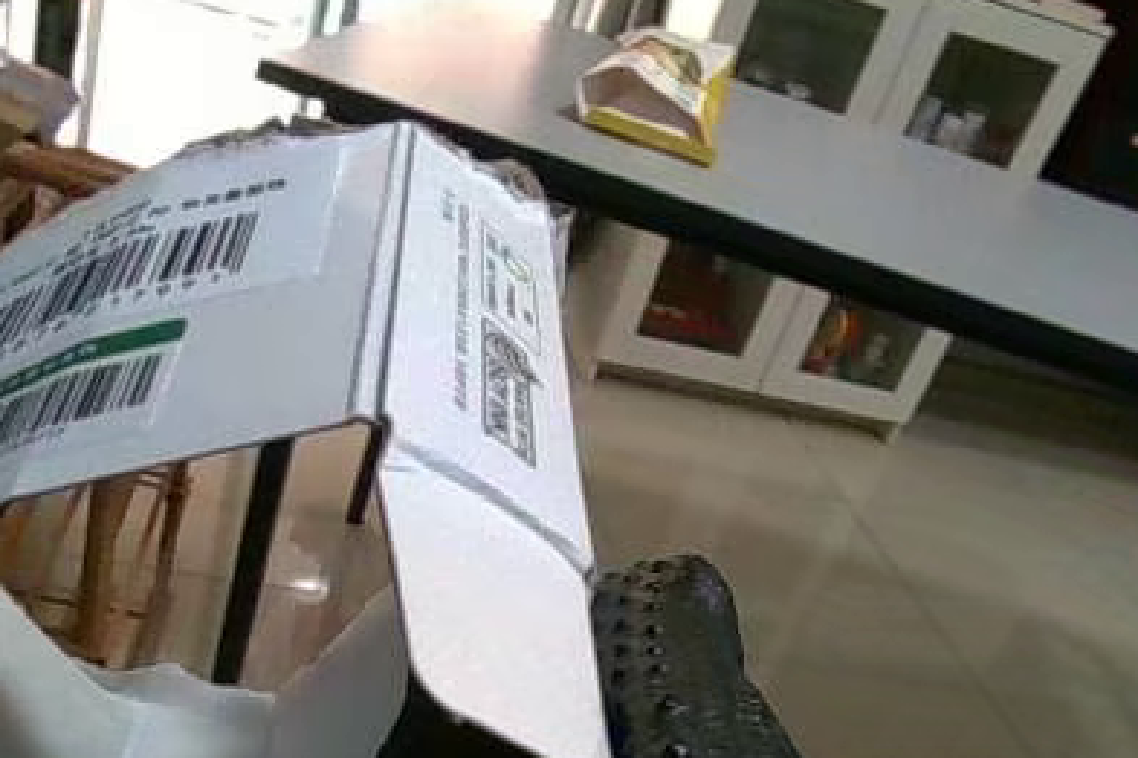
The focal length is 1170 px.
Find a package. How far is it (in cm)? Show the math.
Position in the image: (658, 91)
Endpoints: (585, 72), (722, 107)
Size in pixels = sqrt((722 - 585)^2 + (107 - 72)^2) = 141 px
Physical size: about 10.3 cm
Distance = focal length * physical size / size in pixels = 1170 * 10.3 / 141 = 85.5 cm
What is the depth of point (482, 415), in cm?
9.1
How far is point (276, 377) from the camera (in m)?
0.09
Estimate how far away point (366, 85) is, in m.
0.73
